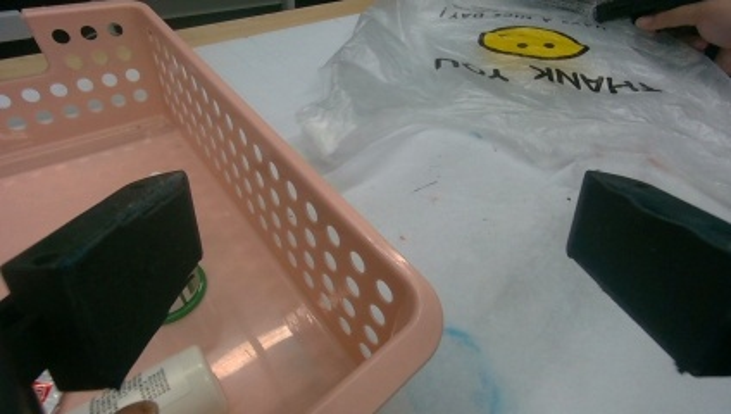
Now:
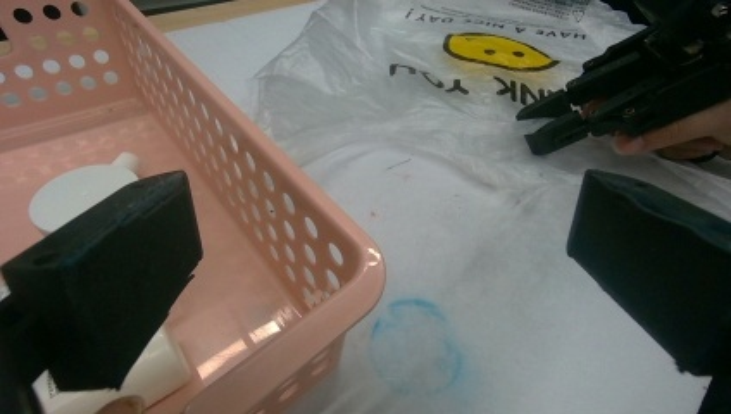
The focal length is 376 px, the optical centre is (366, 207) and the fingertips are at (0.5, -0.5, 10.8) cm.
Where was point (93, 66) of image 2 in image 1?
[125, 84]
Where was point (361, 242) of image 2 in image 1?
[413, 282]
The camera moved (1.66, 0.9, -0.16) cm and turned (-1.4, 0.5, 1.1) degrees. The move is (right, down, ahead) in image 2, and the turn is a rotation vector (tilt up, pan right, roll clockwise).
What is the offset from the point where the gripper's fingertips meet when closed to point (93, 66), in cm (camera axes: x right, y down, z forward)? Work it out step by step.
Same point in image 1: (125, 84)
Lens distortion: small
Corrected for the turn = (125, 84) rotated by (1.4, -0.5, -1.1) degrees = (116, 78)
Disparity in x = 116 - 93 = 23 px
Pixels from centre = 116 - 366 = -250 px
Depth = (focal length · move right - pixels from centre · move ahead) / disparity = (376 · 1.66 - (-250) · (-0.16)) / 23 = (624.16 - 40) / 23 = 584.16 / 23 = 25.4 cm
Right of the camera ≈ -18.6 cm
Down from the camera ≈ -9.7 cm
Offset = (right, down, depth) - fingertips = (-18.6, -9.7, 25.4) - (0.5, -0.5, 10.8) = (-19.1, -9.2, 14.6) cm
Would closing now pinch that exact spot? no
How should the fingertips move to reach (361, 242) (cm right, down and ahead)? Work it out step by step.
Same point in image 1: (413, 282)
Lens distortion: small
Corrected for the turn = (413, 282) rotated by (1.4, -0.5, -1.1) degrees = (411, 272)
Disparity in x = 411 - 361 = 50 px
Pixels from centre = 411 - 366 = 45 px
Depth = (focal length · move right - pixels from centre · move ahead) / disparity = (376 · 1.66 - 45 · (-0.16)) / 50 = (624.16 - (-7.2)) / 50 = 631.36 / 50 = 12.6 cm
Right of the camera = (x - centre x) · depth / focal length = (361 - 366) · 12.6 / 376 = -0.2 cm
Down from the camera = (y - centre y) · depth / focal length = (242 - 207) · 12.6 / 376 = 1.2 cm
Offset = (right, down, depth) - fingertips = (-0.2, 1.2, 12.6) - (0.5, -0.5, 10.8) = (-0.7, 1.7, 1.8) cm
Would closing now pinch that exact spot? no
